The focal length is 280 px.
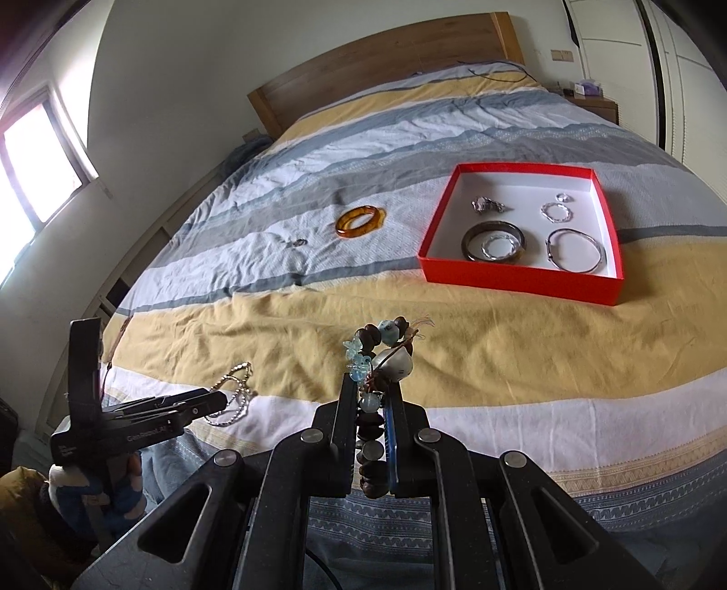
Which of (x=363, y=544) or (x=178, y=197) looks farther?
(x=178, y=197)

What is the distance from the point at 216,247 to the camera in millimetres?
629

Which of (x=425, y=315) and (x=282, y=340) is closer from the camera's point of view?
(x=425, y=315)

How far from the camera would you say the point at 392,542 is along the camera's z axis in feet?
0.467

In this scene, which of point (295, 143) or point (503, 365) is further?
point (295, 143)

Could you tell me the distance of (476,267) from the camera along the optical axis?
0.783ft

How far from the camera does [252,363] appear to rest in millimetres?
299

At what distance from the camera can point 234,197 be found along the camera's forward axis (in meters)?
0.945

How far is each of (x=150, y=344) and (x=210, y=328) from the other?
0.755ft

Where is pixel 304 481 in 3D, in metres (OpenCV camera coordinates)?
(-0.016, 0.043, 0.059)

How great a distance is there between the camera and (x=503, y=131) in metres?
0.482

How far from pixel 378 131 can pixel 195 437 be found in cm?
96.0

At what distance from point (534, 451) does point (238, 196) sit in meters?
1.133

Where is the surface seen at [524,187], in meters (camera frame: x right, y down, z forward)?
(0.218, -0.173, 0.327)

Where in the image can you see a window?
(37, 150)

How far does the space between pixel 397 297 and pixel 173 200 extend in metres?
1.924

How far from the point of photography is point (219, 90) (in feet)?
4.721

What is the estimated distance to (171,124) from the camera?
1291 millimetres

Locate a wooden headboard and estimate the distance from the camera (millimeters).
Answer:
[386,68], 1258 millimeters

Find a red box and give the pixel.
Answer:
(527, 272)
